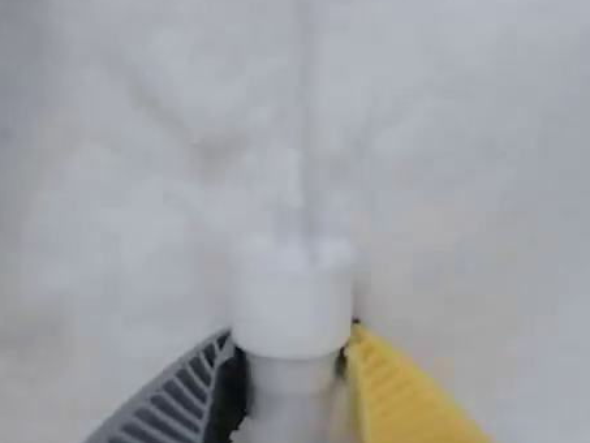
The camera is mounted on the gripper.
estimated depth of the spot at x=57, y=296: 138 millimetres
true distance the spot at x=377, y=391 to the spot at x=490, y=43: 71 millimetres
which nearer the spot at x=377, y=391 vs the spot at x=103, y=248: The spot at x=377, y=391
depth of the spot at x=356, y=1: 119 millimetres
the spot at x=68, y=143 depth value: 131 millimetres
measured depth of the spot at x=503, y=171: 122 millimetres
